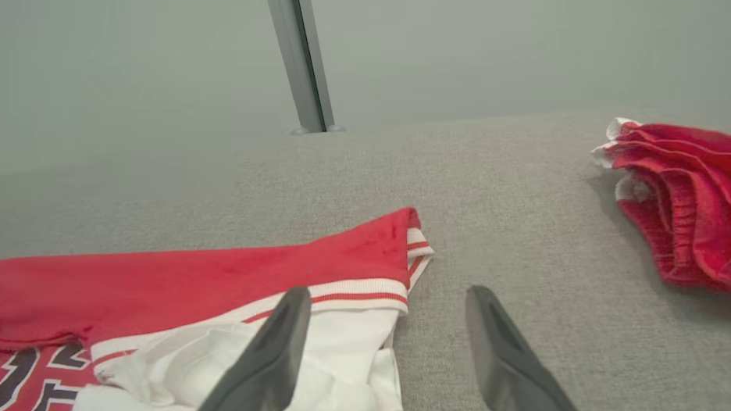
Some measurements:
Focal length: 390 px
Question: Estimate depth: pixel (233, 111).
Answer: About 77.7 centimetres.

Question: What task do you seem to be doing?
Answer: Handling or folding clothes

Question: Length of the straight line joining pixel (135, 141) and pixel (350, 247)?
Answer: About 78.4 centimetres.

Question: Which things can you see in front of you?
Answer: A red and white garment with some black lettering or numbering, a bunched red and white cloth, a grey surface, a metal post and two gripper fingers.

Question: What's the depth to the spot at (116, 286)?
Answer: About 21.9 centimetres.

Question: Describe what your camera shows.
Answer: Your two dark gripper fingers are over a grey textured surface, with a spread-out red and white garment on the left, a bunched red and white cloth on the right, and a metal post at the back.

